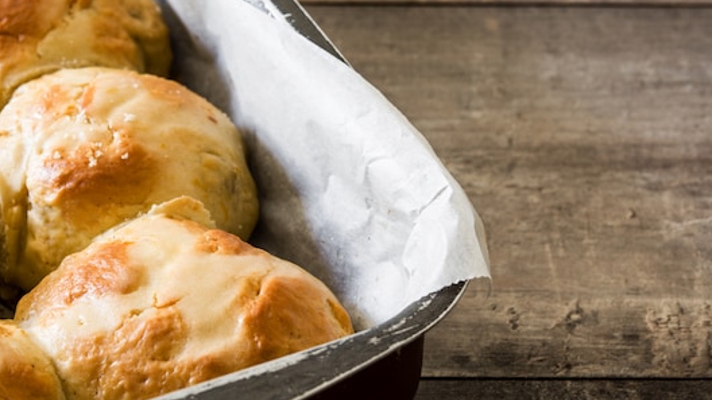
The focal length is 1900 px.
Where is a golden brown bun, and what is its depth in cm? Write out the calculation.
Pixel: (170, 311)
Edges: (22, 325), (332, 295)
Apparent size = sqrt((332 - 22)**2 + (325 - 295)**2) = 311 px
Actual size ~ 7.3 cm
Depth = focal length * actual size / apparent size = 1900 * 7.3 / 311 = 44.6 cm
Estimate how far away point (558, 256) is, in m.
0.56
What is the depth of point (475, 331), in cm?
53.8
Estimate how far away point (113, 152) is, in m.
0.49
